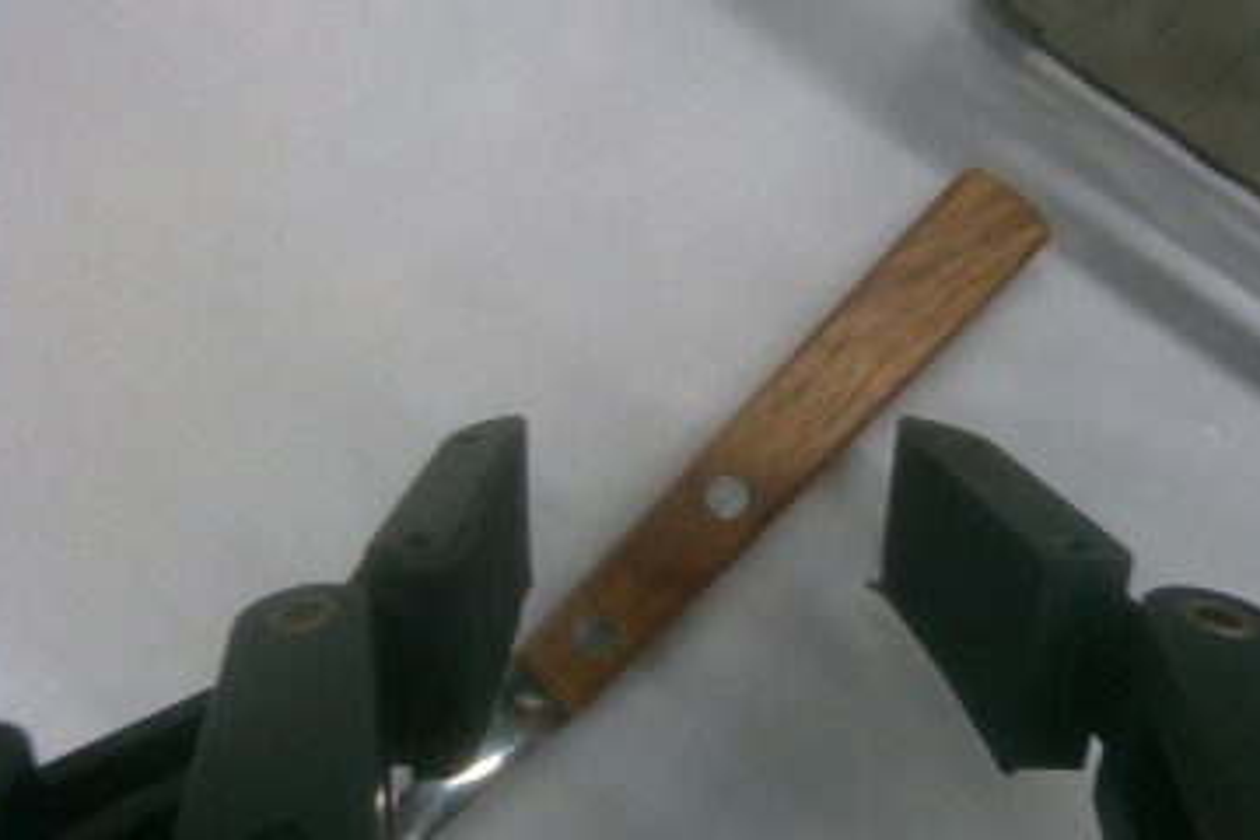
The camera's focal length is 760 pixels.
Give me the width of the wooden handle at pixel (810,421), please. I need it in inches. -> 0.6 inches
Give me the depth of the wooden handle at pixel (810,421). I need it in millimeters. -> 108 millimeters
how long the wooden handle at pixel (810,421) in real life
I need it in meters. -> 0.098 meters
